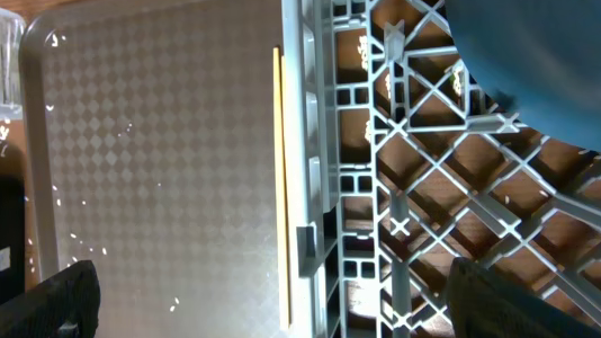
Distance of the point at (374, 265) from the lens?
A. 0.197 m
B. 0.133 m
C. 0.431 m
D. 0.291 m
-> D
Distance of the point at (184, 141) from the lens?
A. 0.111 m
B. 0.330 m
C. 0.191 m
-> B
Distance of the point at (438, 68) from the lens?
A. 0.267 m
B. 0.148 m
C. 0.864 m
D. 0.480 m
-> A
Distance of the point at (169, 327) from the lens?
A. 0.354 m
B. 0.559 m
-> A
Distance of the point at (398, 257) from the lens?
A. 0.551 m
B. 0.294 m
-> B
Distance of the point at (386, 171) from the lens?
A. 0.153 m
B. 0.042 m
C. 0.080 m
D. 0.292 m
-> D
